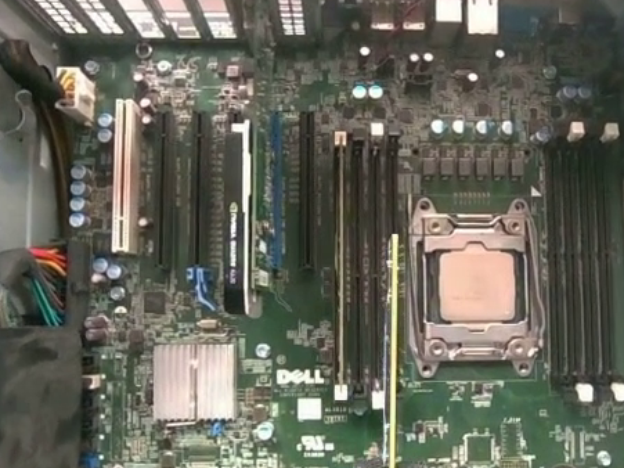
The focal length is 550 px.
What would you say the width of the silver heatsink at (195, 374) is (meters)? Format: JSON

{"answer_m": 0.044}

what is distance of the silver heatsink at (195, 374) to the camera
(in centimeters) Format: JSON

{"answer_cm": 30.0}

